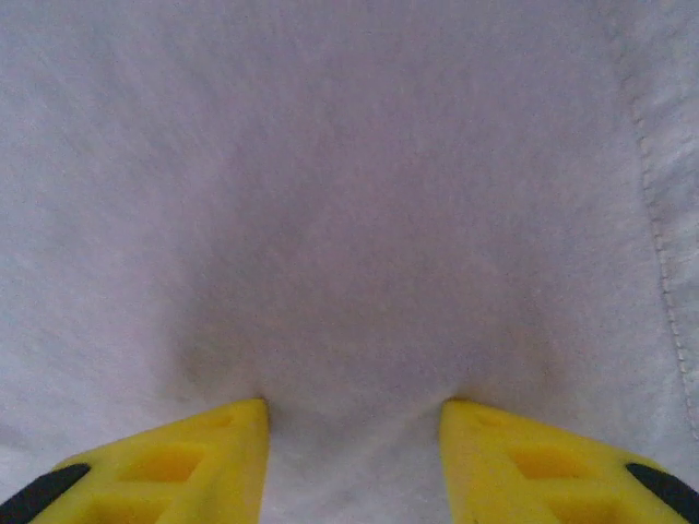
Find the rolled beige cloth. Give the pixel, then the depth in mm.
I can't find the rolled beige cloth in this picture.
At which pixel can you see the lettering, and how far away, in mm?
I'd need a view that shows the lettering, and this one doesn't.
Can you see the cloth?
yes
